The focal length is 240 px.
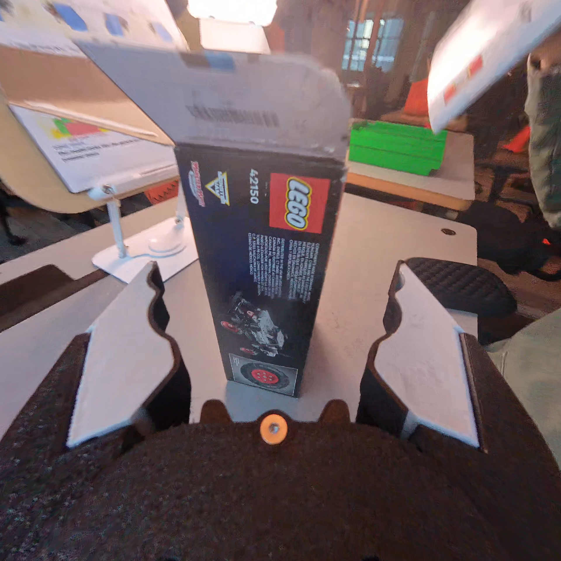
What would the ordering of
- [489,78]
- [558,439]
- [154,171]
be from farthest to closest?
[154,171], [558,439], [489,78]

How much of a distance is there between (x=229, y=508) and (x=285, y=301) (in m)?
0.13

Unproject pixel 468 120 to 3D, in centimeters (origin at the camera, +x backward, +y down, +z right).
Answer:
(-240.3, -163.3, 191.9)

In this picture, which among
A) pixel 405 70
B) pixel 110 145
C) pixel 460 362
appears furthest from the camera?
pixel 405 70

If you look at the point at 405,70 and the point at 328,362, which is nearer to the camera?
the point at 328,362

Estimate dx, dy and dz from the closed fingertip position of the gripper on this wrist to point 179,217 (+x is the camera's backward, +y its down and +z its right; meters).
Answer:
(-0.374, -0.126, -0.227)

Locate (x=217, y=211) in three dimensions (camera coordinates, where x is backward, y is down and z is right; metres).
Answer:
(-0.137, -0.040, -0.037)

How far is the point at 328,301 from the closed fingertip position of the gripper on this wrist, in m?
0.27

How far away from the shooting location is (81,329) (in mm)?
336

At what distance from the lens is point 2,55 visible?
0.24 m

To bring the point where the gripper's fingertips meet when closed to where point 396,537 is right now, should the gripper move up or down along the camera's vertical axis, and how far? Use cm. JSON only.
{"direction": "down", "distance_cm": 5.7}

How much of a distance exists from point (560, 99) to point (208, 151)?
15.79 inches

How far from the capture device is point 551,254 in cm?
96.0

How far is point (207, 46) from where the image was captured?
1.870 feet

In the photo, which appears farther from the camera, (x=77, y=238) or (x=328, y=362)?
(x=77, y=238)

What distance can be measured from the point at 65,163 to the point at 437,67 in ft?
1.25

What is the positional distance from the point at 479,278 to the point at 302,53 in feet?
2.42

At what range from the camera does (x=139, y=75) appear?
2.89 inches

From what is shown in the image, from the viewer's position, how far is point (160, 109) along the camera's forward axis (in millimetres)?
89

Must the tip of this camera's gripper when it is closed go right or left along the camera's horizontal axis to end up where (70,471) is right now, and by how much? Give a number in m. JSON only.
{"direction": "left", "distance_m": 0.043}

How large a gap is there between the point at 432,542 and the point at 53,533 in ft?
0.21

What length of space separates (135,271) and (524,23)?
50.3 centimetres

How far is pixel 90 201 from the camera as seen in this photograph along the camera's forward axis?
30.8 centimetres

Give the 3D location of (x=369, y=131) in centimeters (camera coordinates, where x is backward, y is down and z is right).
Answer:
(-74.1, -46.8, 28.1)

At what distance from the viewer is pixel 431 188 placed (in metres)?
0.66

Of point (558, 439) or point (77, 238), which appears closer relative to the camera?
point (558, 439)

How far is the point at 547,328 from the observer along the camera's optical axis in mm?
297
